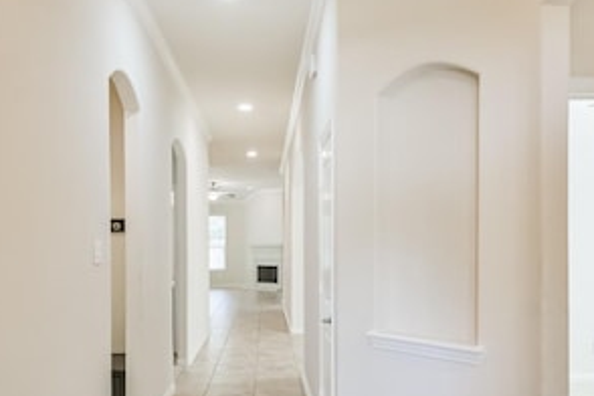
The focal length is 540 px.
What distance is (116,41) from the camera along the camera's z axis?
3108 mm

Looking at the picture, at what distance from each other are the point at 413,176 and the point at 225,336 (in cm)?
571

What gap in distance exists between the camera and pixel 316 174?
3986 millimetres

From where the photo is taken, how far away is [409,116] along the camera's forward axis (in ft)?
8.73

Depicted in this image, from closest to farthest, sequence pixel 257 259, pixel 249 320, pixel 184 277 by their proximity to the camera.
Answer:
pixel 184 277, pixel 249 320, pixel 257 259

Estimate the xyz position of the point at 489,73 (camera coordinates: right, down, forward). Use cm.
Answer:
(81, -51, 236)

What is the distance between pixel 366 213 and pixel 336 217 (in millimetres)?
182

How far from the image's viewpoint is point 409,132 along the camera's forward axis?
2.65 metres

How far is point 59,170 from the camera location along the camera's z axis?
7.22ft

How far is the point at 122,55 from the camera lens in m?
3.22

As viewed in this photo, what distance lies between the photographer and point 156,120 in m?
4.20

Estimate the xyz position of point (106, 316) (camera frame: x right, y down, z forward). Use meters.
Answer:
(-1.05, 0.66, 2.87)

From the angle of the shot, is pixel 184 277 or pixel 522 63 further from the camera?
pixel 184 277

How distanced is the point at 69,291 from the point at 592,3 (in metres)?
2.63

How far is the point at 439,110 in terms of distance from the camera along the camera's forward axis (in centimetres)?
258

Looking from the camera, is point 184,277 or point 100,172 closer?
point 100,172

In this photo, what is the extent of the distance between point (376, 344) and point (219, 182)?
10362 mm

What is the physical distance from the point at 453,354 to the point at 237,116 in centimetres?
484

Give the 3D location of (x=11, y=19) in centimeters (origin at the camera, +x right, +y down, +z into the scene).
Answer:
(-96, -59, 182)

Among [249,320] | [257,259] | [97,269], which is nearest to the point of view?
[97,269]

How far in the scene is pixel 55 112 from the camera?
2.17 meters

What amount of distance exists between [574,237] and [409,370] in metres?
3.26
